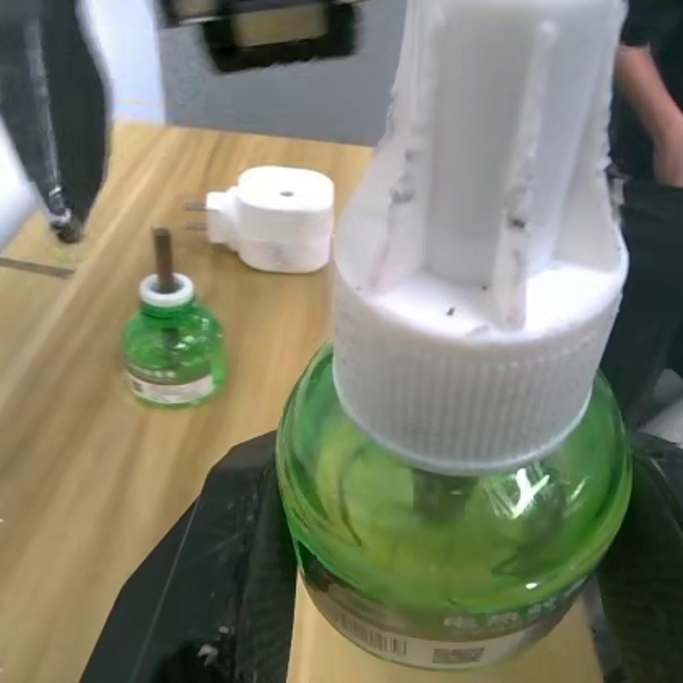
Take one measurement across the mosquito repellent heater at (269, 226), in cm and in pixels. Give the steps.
Actual size: about 5.8 cm
Opposite edges: (269, 166), (269, 272)
Size in pixels = 272 - 166 = 106 px
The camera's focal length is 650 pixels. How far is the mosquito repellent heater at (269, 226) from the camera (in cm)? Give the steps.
Depth = focal length * actual size / size in pixels = 650 * 5.8 / 106 = 35.6 cm
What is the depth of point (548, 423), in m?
0.061
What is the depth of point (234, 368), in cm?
30.1
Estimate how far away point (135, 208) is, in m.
0.402
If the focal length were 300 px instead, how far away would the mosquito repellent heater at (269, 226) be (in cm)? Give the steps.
Depth = focal length * actual size / size in pixels = 300 * 5.8 / 106 = 16.4 cm
